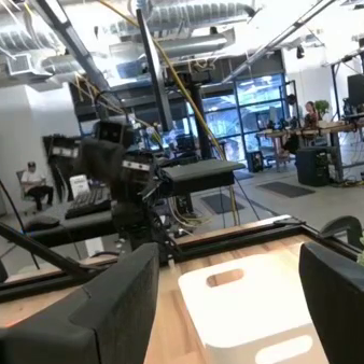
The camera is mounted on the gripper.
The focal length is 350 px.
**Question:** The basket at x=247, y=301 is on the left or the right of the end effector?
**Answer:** Right.

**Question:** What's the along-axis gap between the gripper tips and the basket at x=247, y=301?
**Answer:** 313 mm.

